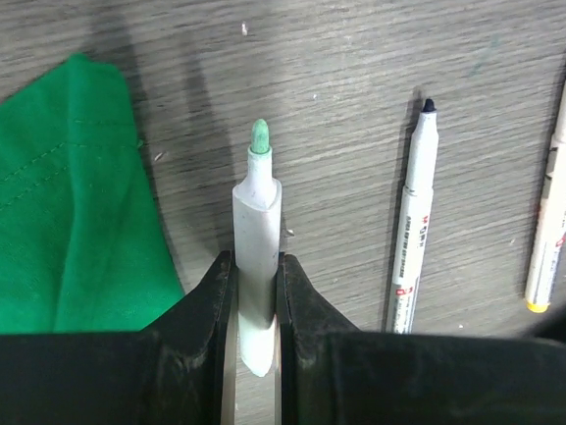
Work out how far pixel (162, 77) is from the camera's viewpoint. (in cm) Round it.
11 cm.
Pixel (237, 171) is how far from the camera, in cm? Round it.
13 cm.
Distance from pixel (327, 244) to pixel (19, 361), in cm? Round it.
13 cm.
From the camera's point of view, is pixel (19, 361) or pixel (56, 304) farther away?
Pixel (56, 304).
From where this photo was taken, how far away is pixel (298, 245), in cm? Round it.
16 cm.
